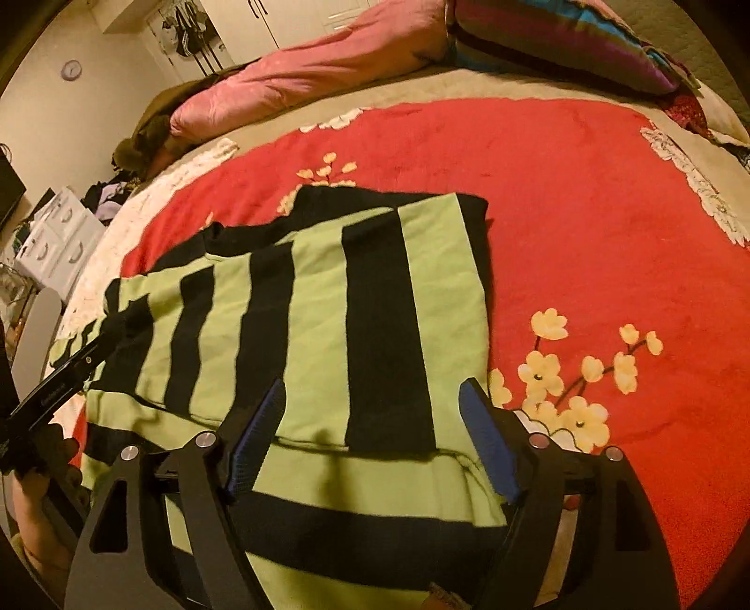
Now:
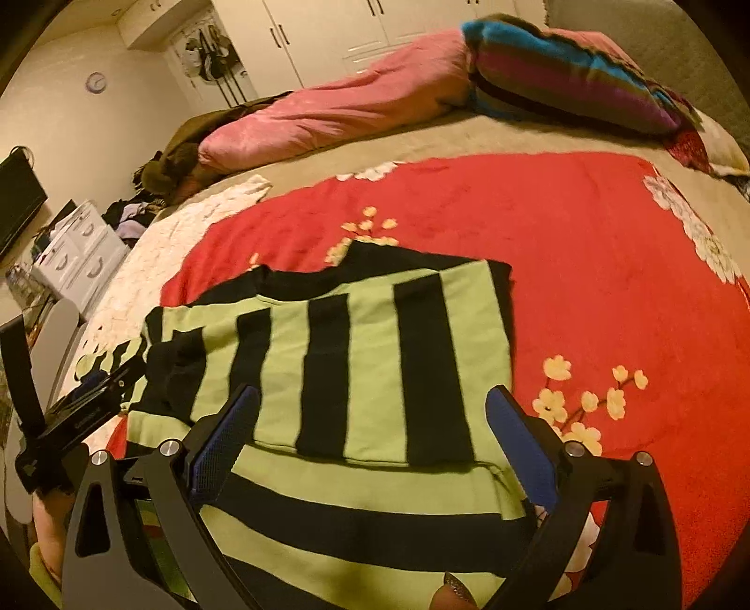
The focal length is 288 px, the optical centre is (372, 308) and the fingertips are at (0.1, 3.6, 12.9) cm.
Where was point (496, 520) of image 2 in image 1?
[467, 527]
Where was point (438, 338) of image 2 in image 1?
[394, 287]
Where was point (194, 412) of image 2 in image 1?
[140, 385]
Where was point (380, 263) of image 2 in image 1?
[332, 206]
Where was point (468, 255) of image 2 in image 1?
[436, 192]
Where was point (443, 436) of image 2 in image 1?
[397, 413]
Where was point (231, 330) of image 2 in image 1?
[175, 293]
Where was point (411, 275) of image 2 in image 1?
[365, 215]
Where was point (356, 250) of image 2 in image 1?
[306, 193]
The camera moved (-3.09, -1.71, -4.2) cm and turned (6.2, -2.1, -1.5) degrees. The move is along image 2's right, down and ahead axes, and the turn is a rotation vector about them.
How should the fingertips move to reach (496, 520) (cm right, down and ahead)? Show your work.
Match in image 1: (467, 527)
Lens distortion: too large to triangulate
Estimated depth ≈ 12.1 cm
Right of the camera ≈ 7.1 cm
Down from the camera ≈ 12.2 cm
Offset = (right, down, depth) - fingertips = (7.1, 12.2, 12.1) - (0.1, 3.6, 12.9) = (7.0, 8.6, -0.8) cm
Is that point where the fingertips would close? no
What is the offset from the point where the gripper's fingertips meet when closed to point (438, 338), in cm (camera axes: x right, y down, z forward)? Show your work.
Match in image 1: (394, 287)
Lens distortion: small
Without the rotation = (394, 287) rotated by (-6.2, 2.1, 1.5) degrees = (405, 319)
Disparity in x = 405 - 438 = -33 px
Pixels from centre = 405 - 372 = 33 px
Depth = (focal length · move right - pixels from centre · move ahead) / disparity = (288 · (-3.09) - 33 · (-4.2)) / (-33) = (-889.92 - (-138.6)) / (-33) = -751.32 / (-33) = 22.8 cm
Right of the camera = (x - centre x) · depth / focal length = (438 - 372) · 22.8 / 288 = 5.2 cm
Down from the camera = (y - centre y) · depth / focal length = (338 - 308) · 22.8 / 288 = 2.4 cm
Offset = (right, down, depth) - fingertips = (5.2, 2.4, 22.8) - (0.1, 3.6, 12.9) = (5.1, -1.2, 9.9) cm
Is that point where the fingertips would close? no
